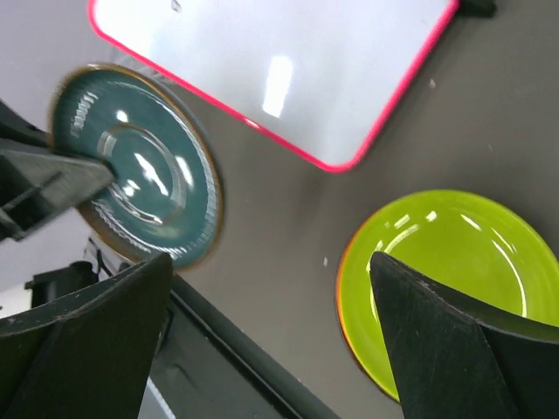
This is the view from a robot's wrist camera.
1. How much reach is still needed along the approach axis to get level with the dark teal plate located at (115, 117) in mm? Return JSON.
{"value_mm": 99}
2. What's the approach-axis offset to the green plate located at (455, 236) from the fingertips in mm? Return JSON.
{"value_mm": 64}
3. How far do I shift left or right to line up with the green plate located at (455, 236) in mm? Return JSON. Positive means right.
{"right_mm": 131}
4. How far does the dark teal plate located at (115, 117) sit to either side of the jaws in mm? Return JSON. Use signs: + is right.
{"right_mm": -97}
